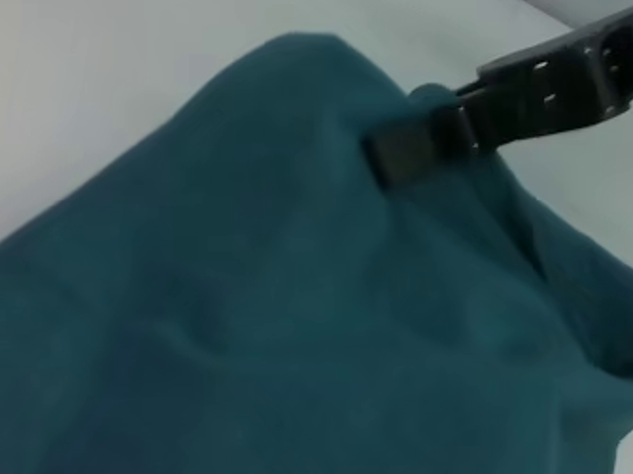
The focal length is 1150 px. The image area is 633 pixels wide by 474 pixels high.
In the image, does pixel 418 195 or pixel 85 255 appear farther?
pixel 418 195

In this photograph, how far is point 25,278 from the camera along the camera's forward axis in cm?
38.8

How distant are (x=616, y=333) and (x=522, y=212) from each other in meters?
0.065

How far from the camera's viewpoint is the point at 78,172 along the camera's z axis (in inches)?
18.01

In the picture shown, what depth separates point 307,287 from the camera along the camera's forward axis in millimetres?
434

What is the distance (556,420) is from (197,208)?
15.7cm

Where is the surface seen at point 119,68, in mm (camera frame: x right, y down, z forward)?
(-89, -77, 528)

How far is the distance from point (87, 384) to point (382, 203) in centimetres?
16.9

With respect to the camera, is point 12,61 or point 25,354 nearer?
point 25,354

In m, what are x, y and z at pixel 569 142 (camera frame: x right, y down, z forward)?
(0.142, -0.053, 0.645)

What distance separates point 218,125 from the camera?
1.576 ft

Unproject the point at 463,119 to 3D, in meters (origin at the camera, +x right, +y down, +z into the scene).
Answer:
(0.061, -0.048, 0.472)

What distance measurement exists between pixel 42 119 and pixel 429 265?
169 mm

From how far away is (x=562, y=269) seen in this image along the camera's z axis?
0.490 metres

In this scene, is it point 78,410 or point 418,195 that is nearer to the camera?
point 78,410

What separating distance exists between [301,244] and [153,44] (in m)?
0.160

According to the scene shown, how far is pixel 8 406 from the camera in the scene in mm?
346

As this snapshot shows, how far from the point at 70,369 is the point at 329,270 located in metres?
0.119

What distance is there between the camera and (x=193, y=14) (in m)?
0.594

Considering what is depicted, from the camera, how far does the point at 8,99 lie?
477 millimetres

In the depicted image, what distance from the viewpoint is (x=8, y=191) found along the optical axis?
43.2 centimetres
